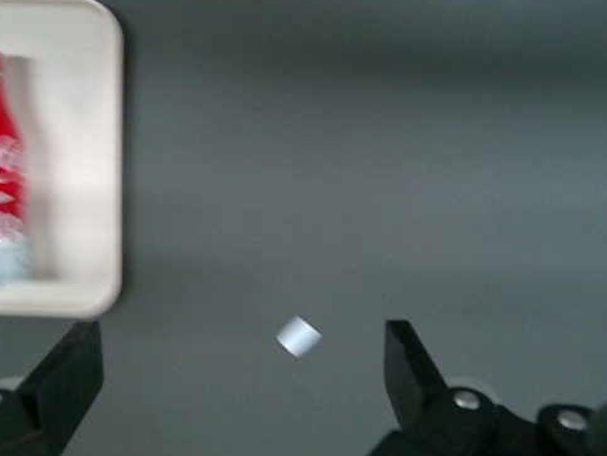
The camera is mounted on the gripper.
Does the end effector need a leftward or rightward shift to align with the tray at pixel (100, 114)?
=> Left.
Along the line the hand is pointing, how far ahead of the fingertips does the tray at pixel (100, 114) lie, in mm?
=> Roughly 263 millimetres.
